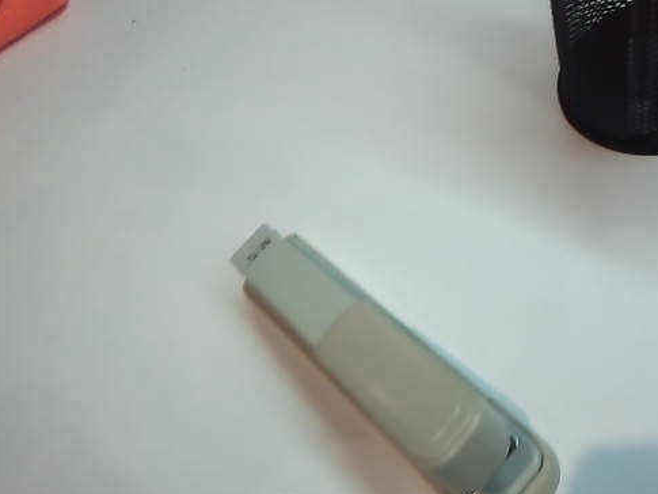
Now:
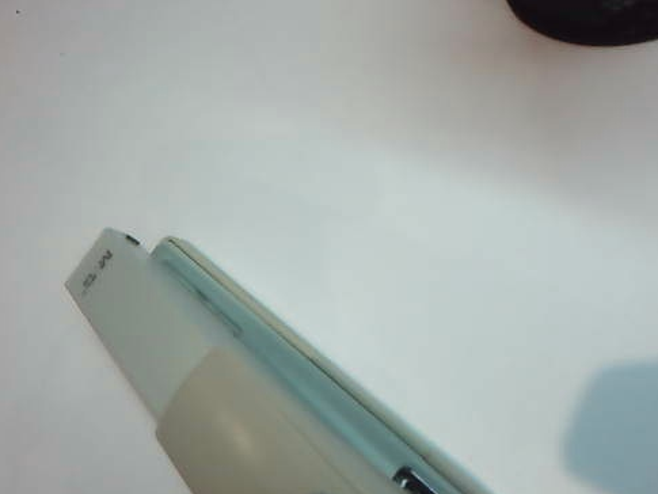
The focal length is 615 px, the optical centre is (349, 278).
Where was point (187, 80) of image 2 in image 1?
[306, 115]
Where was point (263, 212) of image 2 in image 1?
[370, 225]
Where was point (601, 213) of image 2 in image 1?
[612, 260]
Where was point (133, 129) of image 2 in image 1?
[257, 145]
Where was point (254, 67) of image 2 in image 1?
[364, 116]
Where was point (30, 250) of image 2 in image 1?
[160, 225]
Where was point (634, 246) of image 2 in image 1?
[631, 282]
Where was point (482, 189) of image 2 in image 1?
[535, 233]
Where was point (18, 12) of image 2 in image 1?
[137, 23]
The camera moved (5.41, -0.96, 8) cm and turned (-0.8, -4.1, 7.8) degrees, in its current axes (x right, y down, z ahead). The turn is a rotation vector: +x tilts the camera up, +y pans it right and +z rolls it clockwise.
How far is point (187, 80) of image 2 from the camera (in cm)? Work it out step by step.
Same point in image 1: (306, 115)
Lens distortion: small
Corrected for the turn = (306, 115) rotated by (0.8, 4.1, -7.8) degrees = (328, 111)
Disparity in x = 328 − 187 = 141 px
Pixels from centre = 328 − 349 = -21 px
Depth = (focal length × move right − pixels from centre × move ahead) / disparity = (615 × 5.41 − (-21) × 8) / 141 = (3327.15 − (-168)) / 141 = 3495.15 / 141 = 24.8 cm
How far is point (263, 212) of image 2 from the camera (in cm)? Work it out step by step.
Same point in image 1: (370, 225)
Lens distortion: small
Corrected for the turn = (370, 225) rotated by (0.8, 4.1, -7.8) degrees = (406, 211)
Disparity in x = 406 − 263 = 143 px
Pixels from centre = 406 − 349 = 57 px
Depth = (focal length × move right − pixels from centre × move ahead) / disparity = (615 × 5.41 − 57 × 8) / 143 = (3327.15 − 456) / 143 = 2871.15 / 143 = 20.1 cm
